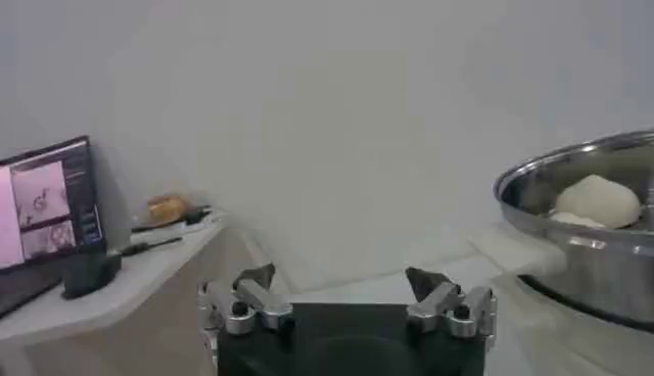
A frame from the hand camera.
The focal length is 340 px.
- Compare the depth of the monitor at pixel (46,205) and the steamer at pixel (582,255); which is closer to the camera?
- The steamer
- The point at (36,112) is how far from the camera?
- 0.743 m
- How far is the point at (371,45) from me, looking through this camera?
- 0.617 m
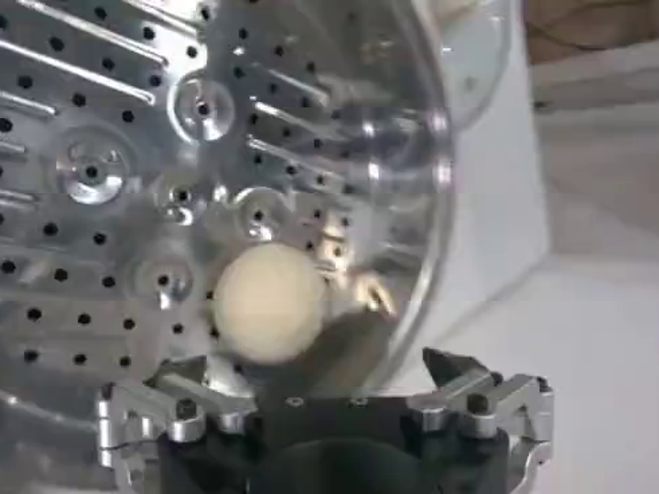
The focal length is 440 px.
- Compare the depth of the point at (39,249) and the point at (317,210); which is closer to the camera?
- The point at (39,249)
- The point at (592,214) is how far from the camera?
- 0.809 m
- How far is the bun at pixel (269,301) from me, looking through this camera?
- 0.251 m
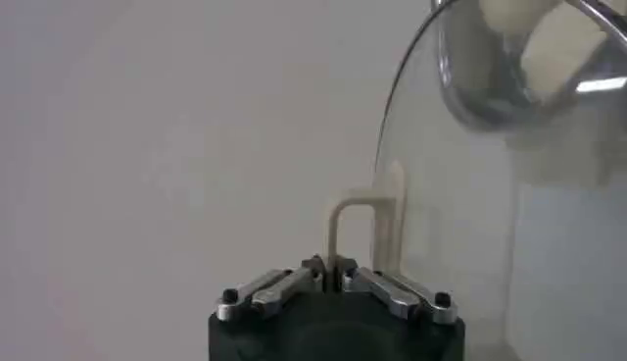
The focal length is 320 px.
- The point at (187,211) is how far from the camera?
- 0.615 m
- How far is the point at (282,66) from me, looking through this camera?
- 0.551 m
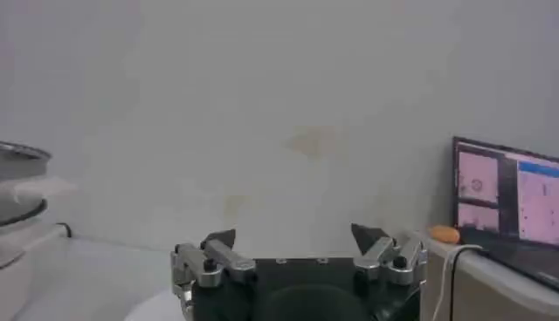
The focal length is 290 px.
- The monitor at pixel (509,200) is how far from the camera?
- 0.702 m
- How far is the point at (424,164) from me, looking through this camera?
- 0.717 m
